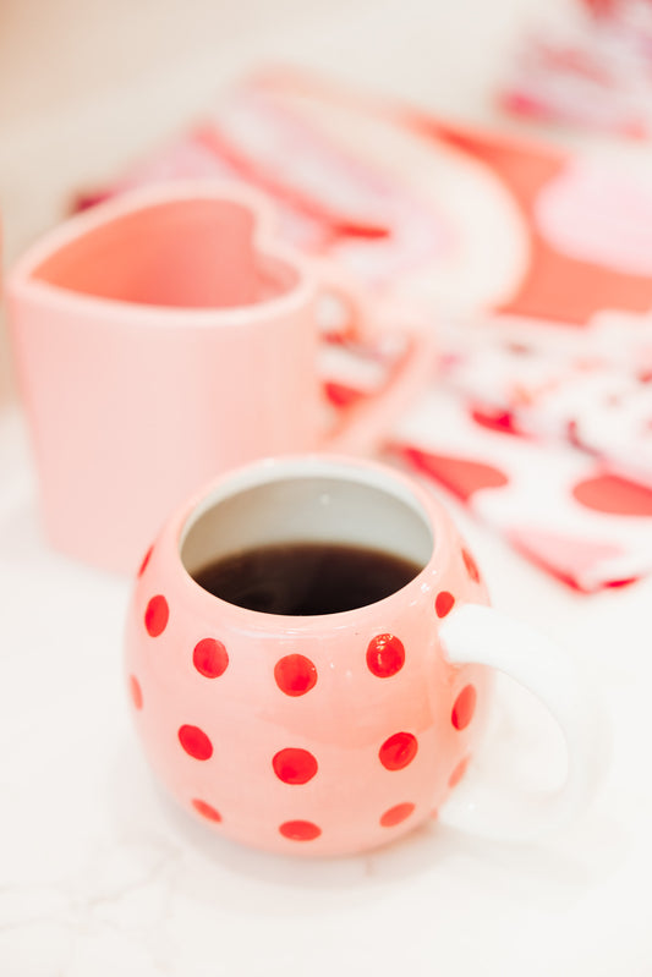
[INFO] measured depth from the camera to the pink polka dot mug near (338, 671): 16 in
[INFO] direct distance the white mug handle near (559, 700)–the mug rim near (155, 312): 7 in
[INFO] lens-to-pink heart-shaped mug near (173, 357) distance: 20 in
